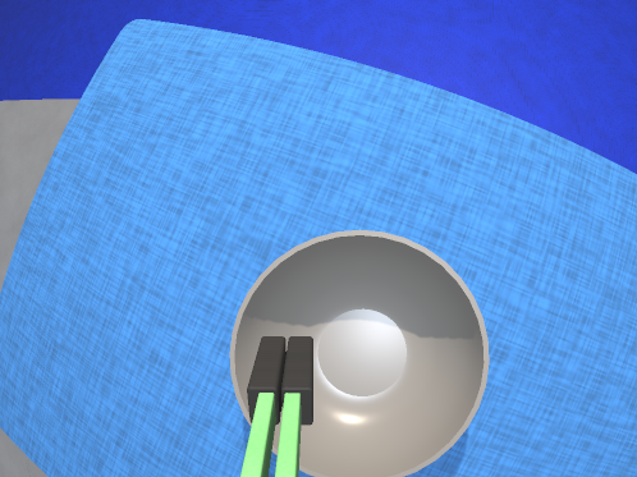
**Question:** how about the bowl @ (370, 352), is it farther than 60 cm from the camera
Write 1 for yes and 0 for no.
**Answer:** 0

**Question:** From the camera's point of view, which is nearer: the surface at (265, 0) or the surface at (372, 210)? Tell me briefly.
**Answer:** The surface at (372, 210), by the look of it.

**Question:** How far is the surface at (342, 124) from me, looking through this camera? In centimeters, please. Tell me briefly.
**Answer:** Maybe 28.7 cm.

